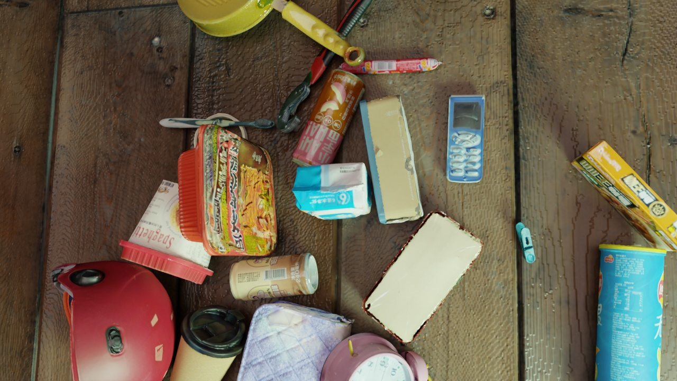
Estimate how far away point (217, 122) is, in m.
0.74
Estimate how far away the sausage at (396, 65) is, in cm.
71.3
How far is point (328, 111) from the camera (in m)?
0.67
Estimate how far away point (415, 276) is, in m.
0.60
